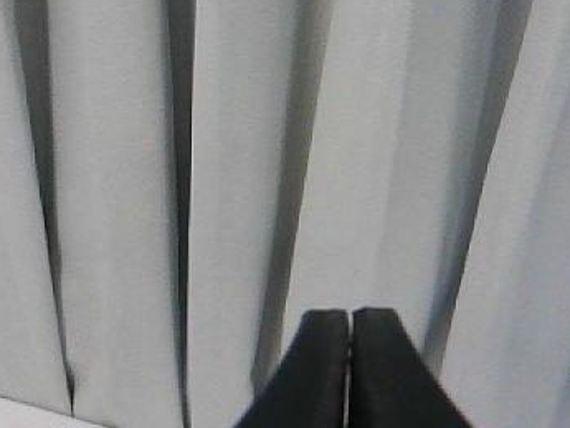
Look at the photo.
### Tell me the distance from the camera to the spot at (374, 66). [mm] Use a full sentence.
From where the picture was taken, the spot at (374, 66) is about 525 millimetres away.

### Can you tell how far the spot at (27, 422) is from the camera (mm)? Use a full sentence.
The z-distance from the camera to the spot at (27, 422) is 788 millimetres.

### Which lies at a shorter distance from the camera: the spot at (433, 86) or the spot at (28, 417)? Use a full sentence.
Looking at the spot at (433, 86) and the spot at (28, 417), the camera sits closer to the spot at (433, 86).

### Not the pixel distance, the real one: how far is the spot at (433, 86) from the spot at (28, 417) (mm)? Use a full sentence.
The straight-line distance between the spot at (433, 86) and the spot at (28, 417) is 506 millimetres.

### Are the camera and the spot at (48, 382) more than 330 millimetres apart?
Yes.

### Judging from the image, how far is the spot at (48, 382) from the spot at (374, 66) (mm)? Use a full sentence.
The distance of the spot at (48, 382) from the spot at (374, 66) is about 461 millimetres.

